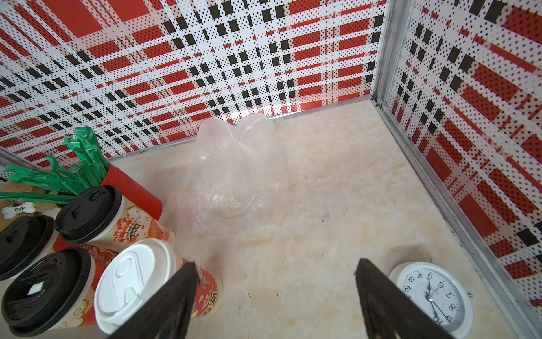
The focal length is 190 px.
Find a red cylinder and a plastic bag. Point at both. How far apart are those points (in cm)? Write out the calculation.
Red cylinder: at (117, 179), depth ≈ 38.2 cm
Plastic bag: at (234, 197), depth ≈ 45.8 cm
Offset in the image plane ≈ 22.5 cm
Depth offset = 45.8 − 38.2 = 7.6 cm
Straight-line distance = √(offset in the image plane² + depth offset²) = √(22.5² + 7.6²) = 23.7 cm
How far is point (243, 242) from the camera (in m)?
0.391
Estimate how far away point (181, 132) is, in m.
0.665
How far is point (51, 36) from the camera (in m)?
0.419
